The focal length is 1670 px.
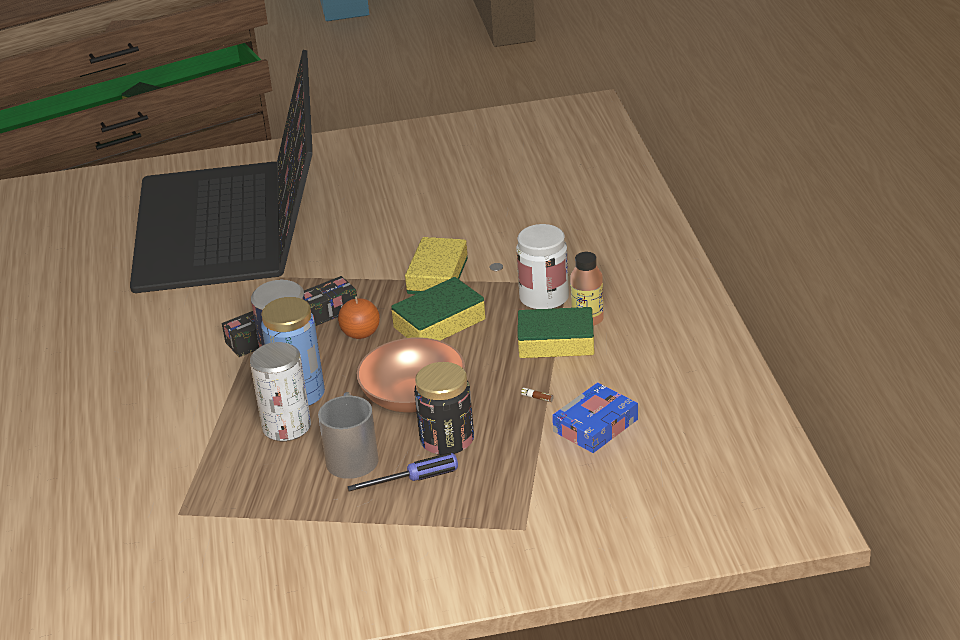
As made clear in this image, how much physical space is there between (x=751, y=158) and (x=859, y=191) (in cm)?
28.2

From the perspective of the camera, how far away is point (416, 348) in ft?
7.629

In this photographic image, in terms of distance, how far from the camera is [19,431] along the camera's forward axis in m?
2.281

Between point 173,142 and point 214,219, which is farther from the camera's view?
point 173,142

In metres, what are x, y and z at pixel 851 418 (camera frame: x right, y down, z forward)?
(0.696, 0.185, 3.125)

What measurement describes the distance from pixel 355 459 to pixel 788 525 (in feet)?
1.804

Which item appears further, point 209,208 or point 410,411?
point 209,208

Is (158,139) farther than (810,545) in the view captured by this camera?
Yes

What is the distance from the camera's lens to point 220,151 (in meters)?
2.890

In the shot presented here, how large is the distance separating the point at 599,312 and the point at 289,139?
2.069 ft

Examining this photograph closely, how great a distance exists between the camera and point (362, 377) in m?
2.275

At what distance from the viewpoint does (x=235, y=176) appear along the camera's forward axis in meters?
2.791

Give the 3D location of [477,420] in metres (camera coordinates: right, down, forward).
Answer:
(-0.003, 0.135, 2.232)

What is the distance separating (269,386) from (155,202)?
68.8 centimetres

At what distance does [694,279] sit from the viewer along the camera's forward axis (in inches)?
97.29

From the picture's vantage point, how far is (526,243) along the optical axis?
7.808 feet

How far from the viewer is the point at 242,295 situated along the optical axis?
251.8 cm
